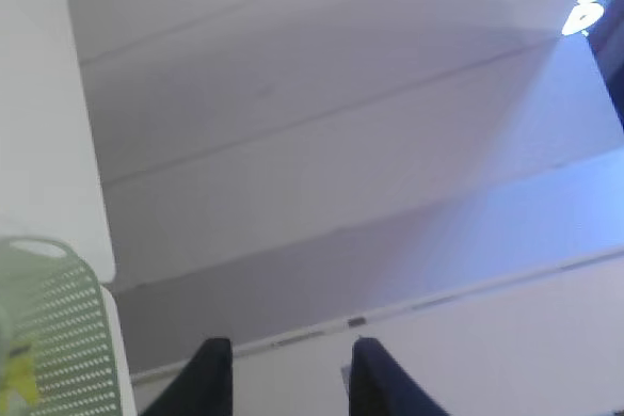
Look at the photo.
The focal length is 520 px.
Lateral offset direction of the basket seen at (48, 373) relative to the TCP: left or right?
left
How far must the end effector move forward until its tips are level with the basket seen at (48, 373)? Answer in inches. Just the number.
12.5
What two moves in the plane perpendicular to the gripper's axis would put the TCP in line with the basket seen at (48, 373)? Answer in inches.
left by 8.9, then down by 8.9
